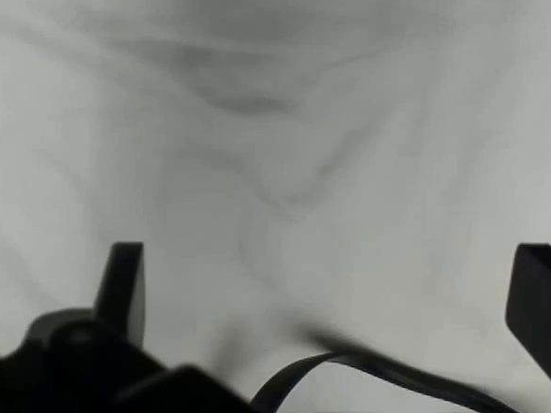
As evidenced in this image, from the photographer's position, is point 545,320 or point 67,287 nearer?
point 545,320

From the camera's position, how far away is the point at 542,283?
0.15 m

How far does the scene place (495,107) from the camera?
0.38 m

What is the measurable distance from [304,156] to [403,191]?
0.197 feet

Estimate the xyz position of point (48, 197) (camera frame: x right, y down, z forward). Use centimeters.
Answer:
(-12.1, -0.5, 35.5)

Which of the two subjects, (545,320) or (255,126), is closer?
(545,320)

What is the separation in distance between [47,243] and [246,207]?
0.363ft

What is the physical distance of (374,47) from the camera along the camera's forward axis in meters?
0.35

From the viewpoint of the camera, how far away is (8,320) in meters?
0.38

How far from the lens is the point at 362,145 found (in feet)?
1.22

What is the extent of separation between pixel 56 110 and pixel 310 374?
218 millimetres

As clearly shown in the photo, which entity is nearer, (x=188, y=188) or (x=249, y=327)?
(x=188, y=188)

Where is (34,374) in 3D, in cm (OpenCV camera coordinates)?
(-3.9, 2.7, 11.0)

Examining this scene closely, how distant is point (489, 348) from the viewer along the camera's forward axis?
0.44 metres

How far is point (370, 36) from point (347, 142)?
2.22 inches

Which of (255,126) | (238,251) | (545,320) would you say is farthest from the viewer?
(238,251)

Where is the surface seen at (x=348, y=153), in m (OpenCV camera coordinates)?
(0.038, -0.029, 0.374)

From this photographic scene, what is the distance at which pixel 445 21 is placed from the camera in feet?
1.16

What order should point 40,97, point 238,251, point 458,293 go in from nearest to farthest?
point 40,97, point 238,251, point 458,293

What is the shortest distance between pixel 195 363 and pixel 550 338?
0.29 m

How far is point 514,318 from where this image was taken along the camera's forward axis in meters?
0.17

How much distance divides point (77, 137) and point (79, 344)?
25.1 centimetres

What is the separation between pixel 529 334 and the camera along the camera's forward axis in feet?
0.53
